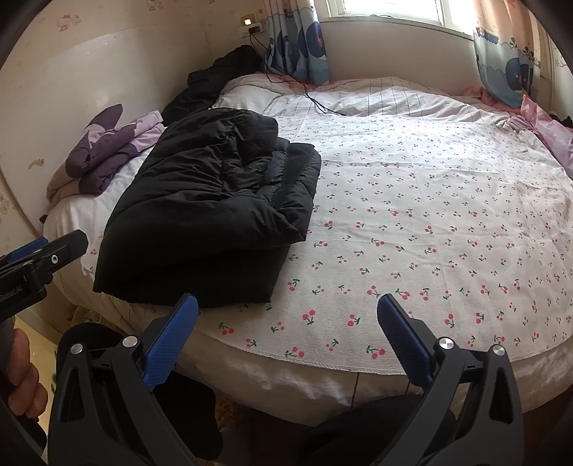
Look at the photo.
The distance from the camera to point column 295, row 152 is 37 cm.
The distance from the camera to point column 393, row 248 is 27 cm.
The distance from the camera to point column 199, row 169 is 26 cm.
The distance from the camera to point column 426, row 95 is 66 cm.
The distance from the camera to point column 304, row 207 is 25 cm.
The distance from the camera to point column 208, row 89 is 78 cm.
